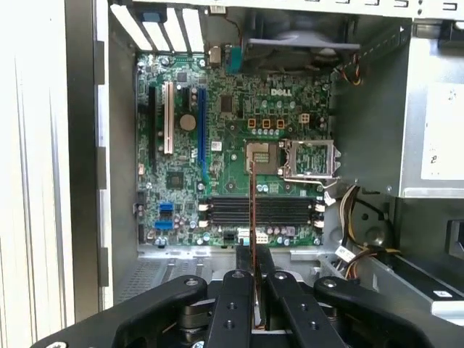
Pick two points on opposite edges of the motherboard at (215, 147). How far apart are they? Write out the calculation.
True size ≈ 24.4 cm
Edge pixels: (137, 146), (327, 149)
Apparent size = sqrt((327 - 137)^2 + (149 - 146)^2) = 190 px
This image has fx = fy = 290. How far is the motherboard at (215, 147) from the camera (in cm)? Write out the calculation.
Distance from the camera = focal length * true size / apparent size = 290 * 24.4 / 190 = 37.2 cm
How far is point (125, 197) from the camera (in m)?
0.332
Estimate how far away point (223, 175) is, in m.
0.373
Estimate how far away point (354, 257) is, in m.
0.353
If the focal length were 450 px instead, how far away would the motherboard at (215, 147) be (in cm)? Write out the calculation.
Distance from the camera = focal length * true size / apparent size = 450 * 24.4 / 190 = 57.8 cm
